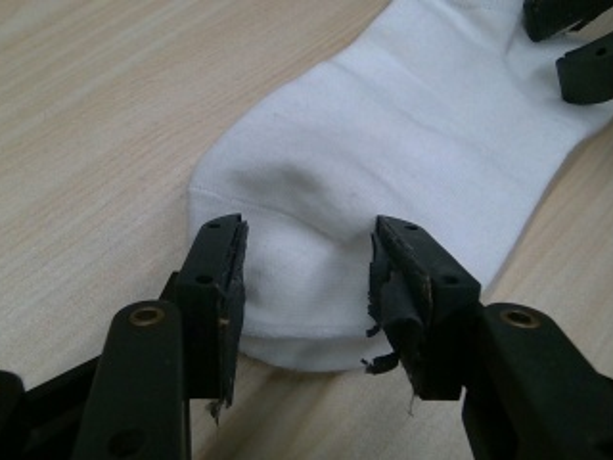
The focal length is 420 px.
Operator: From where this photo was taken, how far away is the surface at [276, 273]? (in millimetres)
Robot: about 96 millimeters
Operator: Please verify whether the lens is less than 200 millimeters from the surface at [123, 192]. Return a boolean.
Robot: true
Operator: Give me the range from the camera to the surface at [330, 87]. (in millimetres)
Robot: about 128 millimeters
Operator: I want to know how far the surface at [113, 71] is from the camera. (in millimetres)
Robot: about 136 millimeters
